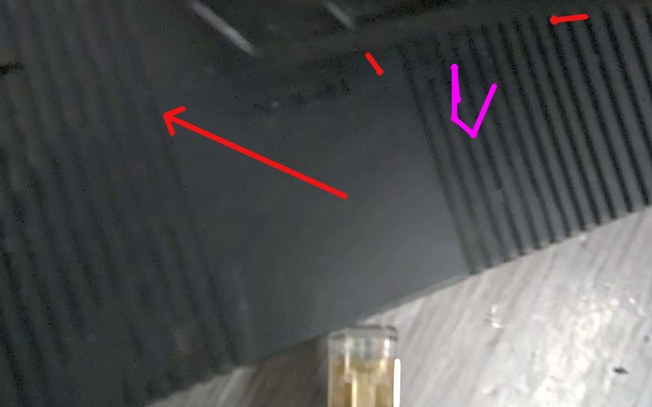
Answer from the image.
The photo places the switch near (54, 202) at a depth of 7.8 cm.
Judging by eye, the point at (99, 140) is 8.0 cm from the camera.
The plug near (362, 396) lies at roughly 8.4 cm from the camera.
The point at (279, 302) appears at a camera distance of 8.0 cm.
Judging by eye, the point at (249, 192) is 8.2 cm from the camera.
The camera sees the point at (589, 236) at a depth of 11.2 cm.
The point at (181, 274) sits 7.9 cm from the camera.
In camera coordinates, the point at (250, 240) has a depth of 8.1 cm.
